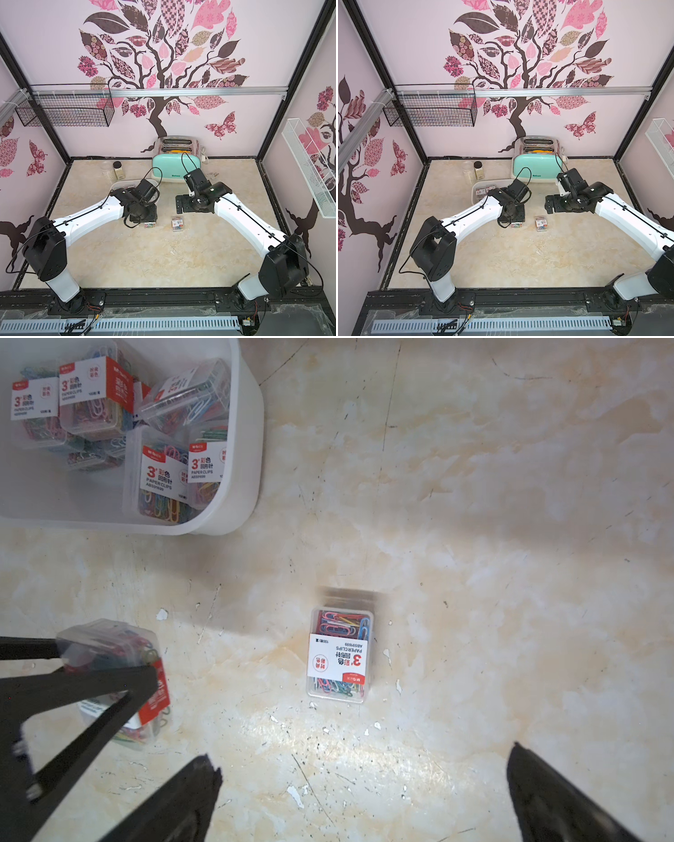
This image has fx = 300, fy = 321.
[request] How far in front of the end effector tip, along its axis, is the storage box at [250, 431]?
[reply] 8.3 inches
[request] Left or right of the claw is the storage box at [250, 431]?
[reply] left
